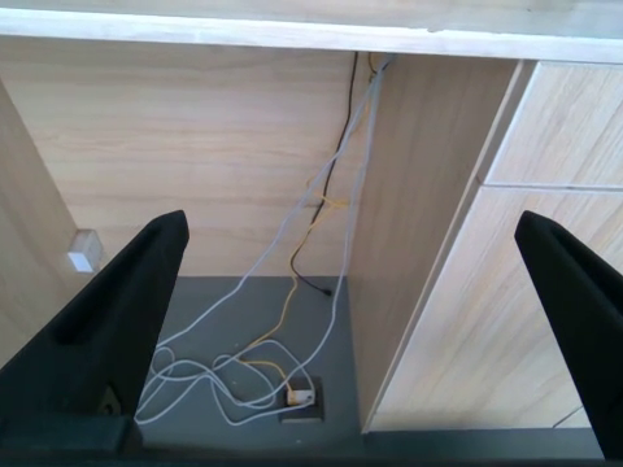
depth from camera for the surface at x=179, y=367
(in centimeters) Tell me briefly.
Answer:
The surface at x=179, y=367 is at a depth of 120.4 cm.
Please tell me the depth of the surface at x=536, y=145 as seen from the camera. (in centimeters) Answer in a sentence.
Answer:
From the look of it, the surface at x=536, y=145 is 37.5 cm from the camera.
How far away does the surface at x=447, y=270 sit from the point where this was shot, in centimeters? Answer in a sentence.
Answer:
The photo places the surface at x=447, y=270 at a depth of 52.0 cm.
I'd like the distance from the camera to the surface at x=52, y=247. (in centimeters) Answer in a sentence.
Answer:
Along the camera's viewing axis, the surface at x=52, y=247 is 109.6 cm out.
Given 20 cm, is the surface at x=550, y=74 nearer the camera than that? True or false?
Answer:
False.
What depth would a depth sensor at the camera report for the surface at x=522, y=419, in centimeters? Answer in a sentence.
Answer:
Along the camera's viewing axis, the surface at x=522, y=419 is 94.0 cm out.
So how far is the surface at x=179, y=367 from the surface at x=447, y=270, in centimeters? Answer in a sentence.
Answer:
The actual distance between the surface at x=179, y=367 and the surface at x=447, y=270 is close to 92.0 cm.
